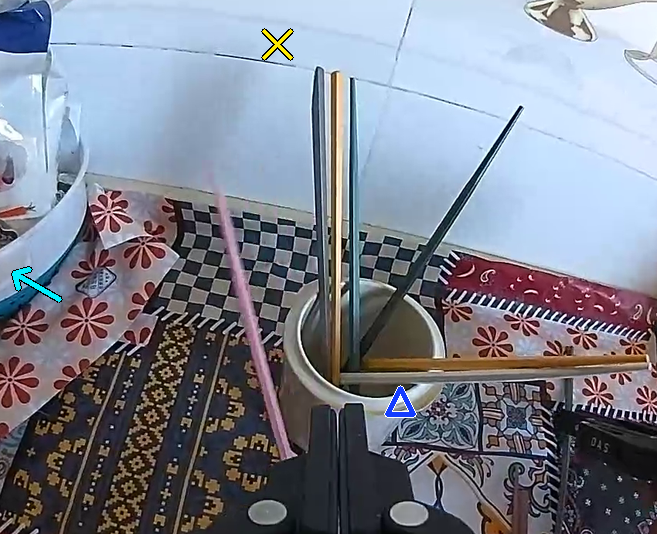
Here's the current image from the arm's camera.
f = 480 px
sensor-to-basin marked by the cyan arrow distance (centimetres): 25.3
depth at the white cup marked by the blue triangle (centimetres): 23.6
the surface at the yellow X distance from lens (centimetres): 30.0
